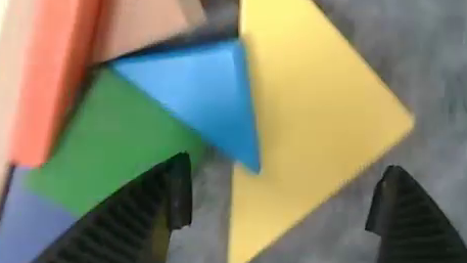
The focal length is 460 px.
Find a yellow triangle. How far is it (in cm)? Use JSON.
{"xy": [330, 118], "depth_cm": 12.2}
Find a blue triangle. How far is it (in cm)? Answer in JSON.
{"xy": [200, 82], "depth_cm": 11.4}
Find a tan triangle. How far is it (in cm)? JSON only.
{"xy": [150, 5], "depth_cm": 11.1}
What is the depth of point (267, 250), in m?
0.145
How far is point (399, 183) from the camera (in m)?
0.111
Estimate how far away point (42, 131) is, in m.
0.107
